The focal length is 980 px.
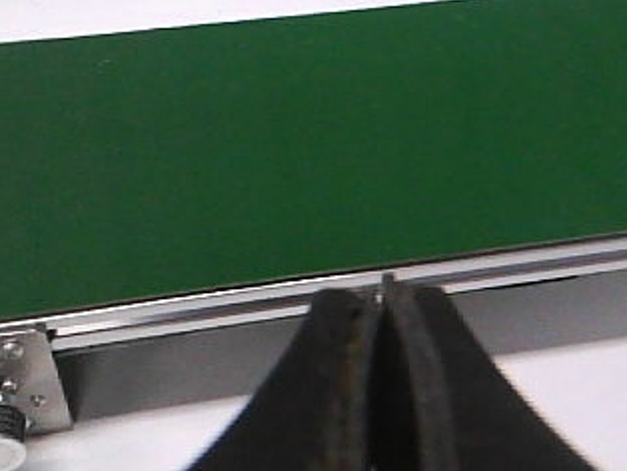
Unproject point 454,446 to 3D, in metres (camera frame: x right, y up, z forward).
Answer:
(0.012, -0.017, 0.082)

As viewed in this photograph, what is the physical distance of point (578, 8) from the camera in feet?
1.468

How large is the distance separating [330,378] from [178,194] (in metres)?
0.292

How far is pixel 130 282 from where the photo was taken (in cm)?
35.7

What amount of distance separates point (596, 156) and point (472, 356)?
0.308m

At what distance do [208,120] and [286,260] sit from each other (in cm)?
8.0

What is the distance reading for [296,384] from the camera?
0.095 m

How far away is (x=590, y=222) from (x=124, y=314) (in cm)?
17.4

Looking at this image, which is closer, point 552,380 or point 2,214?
point 2,214

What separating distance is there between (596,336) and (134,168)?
206 millimetres

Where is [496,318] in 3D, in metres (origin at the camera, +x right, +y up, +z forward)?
(0.080, -0.036, 0.428)

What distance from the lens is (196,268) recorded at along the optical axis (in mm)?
360

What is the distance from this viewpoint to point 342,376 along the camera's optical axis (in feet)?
0.318

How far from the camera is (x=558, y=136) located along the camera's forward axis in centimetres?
39.6

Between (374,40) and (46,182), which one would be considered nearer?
(46,182)

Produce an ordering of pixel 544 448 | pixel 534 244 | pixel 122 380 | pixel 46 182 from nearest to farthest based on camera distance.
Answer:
pixel 544 448
pixel 534 244
pixel 46 182
pixel 122 380

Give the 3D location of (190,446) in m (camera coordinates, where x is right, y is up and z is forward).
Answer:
(-0.047, -0.080, 0.394)

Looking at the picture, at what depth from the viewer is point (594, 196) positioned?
0.376 meters

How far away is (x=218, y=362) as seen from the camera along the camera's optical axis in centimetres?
41.8

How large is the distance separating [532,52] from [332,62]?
0.090 meters

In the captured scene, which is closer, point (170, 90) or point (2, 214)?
point (2, 214)

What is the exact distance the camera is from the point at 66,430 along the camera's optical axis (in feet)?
1.311

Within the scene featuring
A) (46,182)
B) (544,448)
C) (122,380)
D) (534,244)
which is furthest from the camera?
(122,380)
